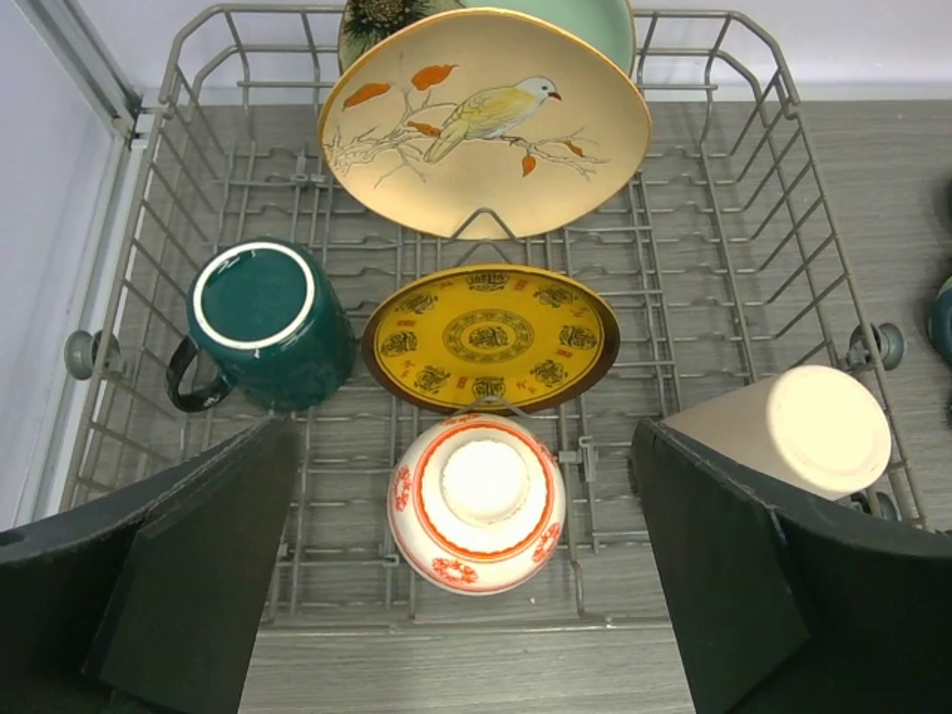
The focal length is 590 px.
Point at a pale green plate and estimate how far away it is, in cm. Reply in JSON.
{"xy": [603, 23], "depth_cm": 36.7}
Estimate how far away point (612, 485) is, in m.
0.39
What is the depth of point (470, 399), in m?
0.40
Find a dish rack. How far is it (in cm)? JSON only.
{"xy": [719, 261], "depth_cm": 46.4}
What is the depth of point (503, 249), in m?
0.46
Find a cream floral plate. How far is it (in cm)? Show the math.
Pixel: (481, 107)
Endpoints: (319, 123), (650, 123)
Size in pixels = 650 - 319 = 331 px
Actual size ≈ 19.5 cm
Depth = focal length · actual size / size in pixels = 590 · 19.5 / 331 = 34.8 cm
